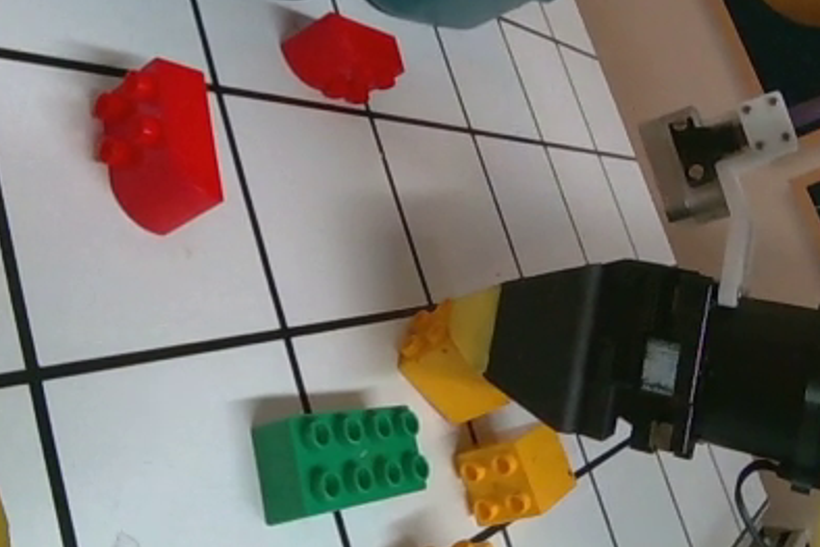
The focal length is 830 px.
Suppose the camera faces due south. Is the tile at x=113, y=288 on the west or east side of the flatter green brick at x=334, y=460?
east
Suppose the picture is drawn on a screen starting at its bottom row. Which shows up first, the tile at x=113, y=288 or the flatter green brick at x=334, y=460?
the flatter green brick
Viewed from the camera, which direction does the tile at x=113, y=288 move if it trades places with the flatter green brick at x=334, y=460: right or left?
right
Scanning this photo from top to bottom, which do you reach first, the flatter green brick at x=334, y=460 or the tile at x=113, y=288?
the tile
